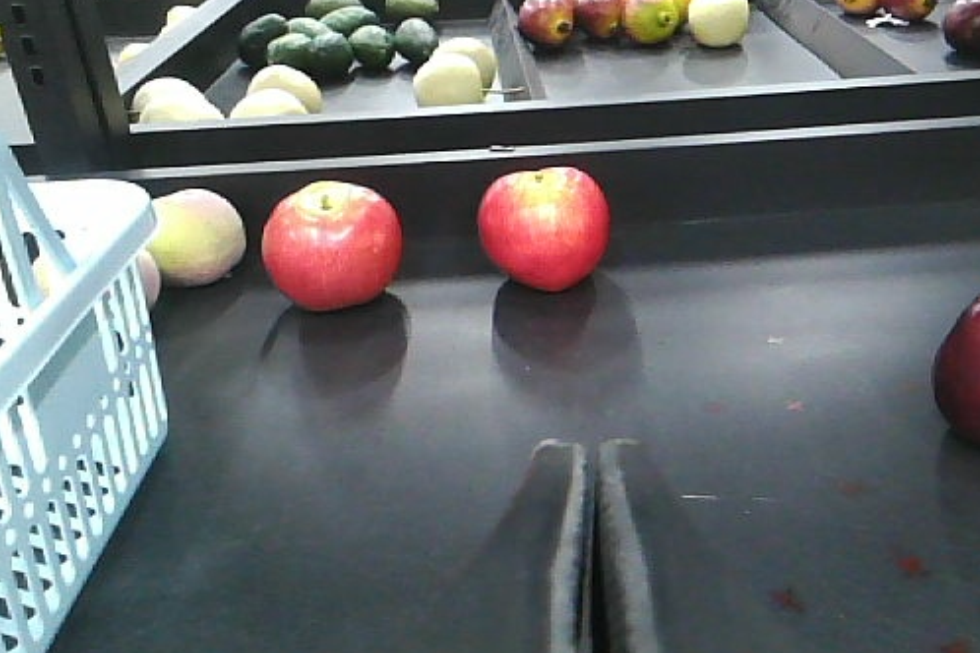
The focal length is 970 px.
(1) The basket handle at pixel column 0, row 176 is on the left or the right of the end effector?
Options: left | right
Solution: left
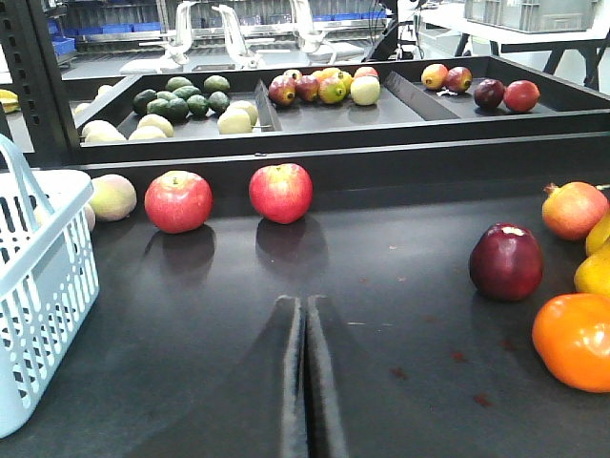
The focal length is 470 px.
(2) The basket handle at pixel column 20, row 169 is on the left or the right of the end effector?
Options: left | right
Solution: left
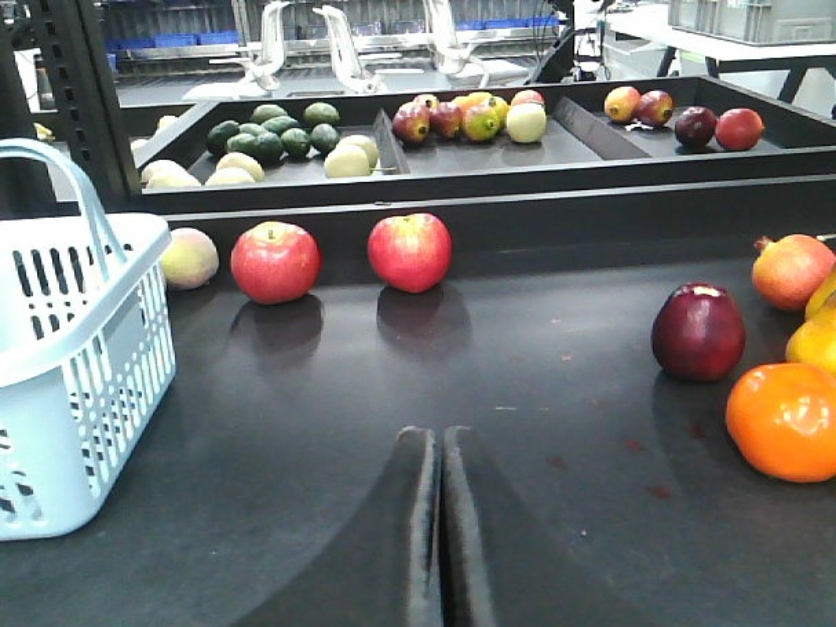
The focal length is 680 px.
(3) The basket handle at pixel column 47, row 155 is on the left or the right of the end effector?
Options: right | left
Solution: left
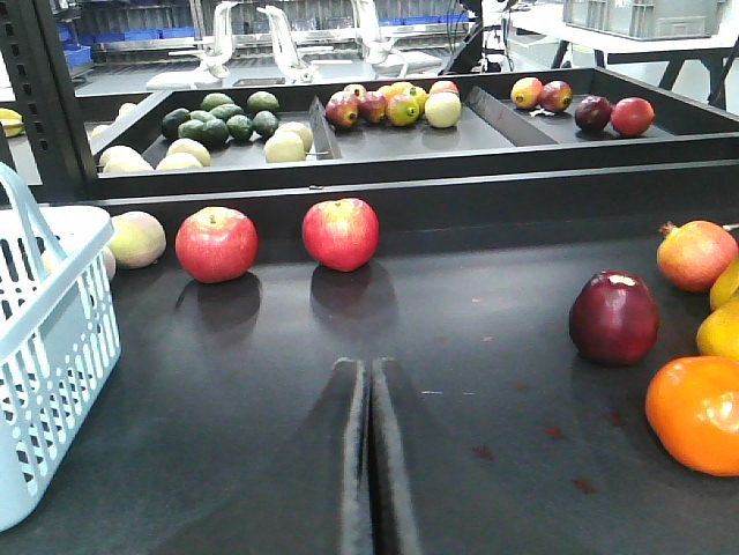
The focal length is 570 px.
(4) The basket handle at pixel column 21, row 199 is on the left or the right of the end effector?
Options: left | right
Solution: left
